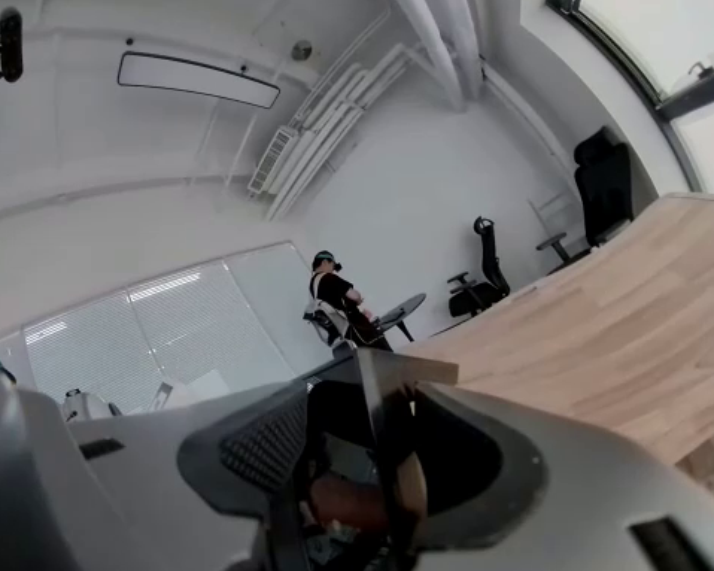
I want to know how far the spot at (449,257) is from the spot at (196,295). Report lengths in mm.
Straight line: 2703 mm.
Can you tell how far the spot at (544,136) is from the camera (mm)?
Looks like 1225 mm.
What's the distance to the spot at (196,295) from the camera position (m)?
The depth is 2.030 m.
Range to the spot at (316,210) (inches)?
It's 120.2 in away.
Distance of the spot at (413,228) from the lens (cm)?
Approximately 245.2 cm.
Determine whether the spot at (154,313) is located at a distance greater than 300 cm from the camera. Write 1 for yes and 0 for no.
0
